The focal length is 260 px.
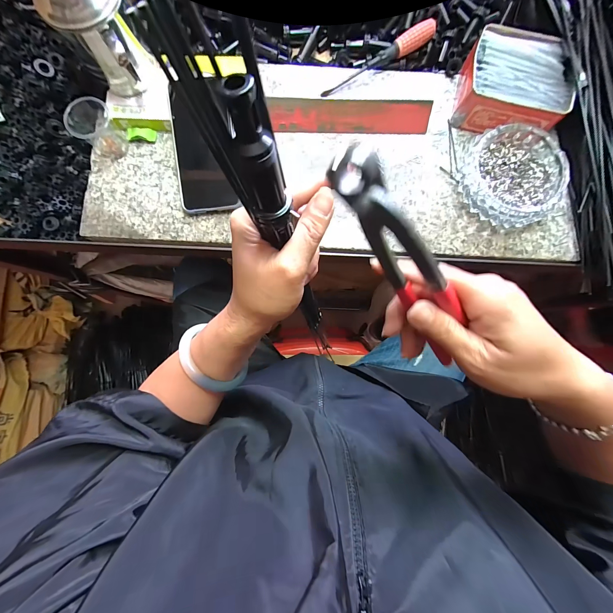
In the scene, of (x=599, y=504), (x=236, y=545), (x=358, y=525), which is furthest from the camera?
(x=599, y=504)

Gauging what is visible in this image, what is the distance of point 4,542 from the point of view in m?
0.164

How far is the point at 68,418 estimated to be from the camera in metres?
0.235

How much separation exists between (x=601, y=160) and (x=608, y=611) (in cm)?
41.0

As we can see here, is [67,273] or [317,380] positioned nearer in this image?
[317,380]

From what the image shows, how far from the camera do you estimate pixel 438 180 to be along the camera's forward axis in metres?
0.347

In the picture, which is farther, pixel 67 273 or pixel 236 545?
pixel 67 273

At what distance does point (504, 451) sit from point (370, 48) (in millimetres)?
1178

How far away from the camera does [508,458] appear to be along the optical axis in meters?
0.897

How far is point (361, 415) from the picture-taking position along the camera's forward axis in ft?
1.130

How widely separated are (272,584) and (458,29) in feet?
1.974

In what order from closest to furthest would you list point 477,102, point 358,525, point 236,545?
point 236,545 → point 358,525 → point 477,102

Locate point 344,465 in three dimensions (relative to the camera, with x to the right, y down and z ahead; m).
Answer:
(0.033, 0.139, 0.229)

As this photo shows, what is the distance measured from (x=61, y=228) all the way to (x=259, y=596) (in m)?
0.438

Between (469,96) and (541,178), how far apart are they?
13.7 centimetres

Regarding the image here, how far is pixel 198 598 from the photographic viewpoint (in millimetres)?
134

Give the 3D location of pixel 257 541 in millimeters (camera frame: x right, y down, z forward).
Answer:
(-30, 145, 162)

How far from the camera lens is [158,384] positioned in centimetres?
24.7

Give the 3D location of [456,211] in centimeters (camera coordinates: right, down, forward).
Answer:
(19.5, -12.4, 34.2)

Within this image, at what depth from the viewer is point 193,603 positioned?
0.433 ft

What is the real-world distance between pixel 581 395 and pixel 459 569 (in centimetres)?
13.4

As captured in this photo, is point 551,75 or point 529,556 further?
point 551,75

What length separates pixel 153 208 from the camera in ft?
1.101
